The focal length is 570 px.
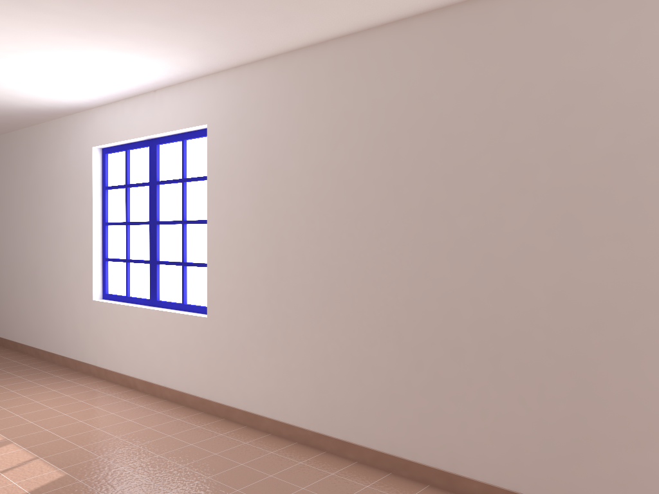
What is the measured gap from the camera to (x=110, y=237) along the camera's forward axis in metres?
5.47

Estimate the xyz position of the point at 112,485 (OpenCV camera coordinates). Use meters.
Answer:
(-1.14, 1.25, 3.00)

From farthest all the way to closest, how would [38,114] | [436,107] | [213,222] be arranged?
[38,114] → [213,222] → [436,107]

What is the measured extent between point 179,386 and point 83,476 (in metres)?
1.39

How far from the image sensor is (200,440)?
3.67m

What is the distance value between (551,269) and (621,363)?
491 millimetres

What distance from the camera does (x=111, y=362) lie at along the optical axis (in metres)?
5.15

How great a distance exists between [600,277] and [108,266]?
14.4ft

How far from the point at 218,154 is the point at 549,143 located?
238 centimetres

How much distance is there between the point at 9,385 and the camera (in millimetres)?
4992

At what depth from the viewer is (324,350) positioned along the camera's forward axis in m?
3.50

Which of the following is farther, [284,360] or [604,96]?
[284,360]

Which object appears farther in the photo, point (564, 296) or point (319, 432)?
point (319, 432)

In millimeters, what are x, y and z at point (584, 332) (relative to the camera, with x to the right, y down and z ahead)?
(1123, 379, 2518)

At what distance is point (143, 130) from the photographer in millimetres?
4768

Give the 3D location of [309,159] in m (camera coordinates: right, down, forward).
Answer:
(-0.12, -0.54, 3.56)

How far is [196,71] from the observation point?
13.4 ft

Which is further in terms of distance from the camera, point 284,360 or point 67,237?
point 67,237

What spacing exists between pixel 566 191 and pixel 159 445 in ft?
9.17

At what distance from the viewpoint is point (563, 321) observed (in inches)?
101

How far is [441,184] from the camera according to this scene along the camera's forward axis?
9.73 feet

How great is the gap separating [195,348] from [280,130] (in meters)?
1.79

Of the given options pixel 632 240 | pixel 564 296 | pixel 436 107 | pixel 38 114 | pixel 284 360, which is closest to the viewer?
pixel 632 240
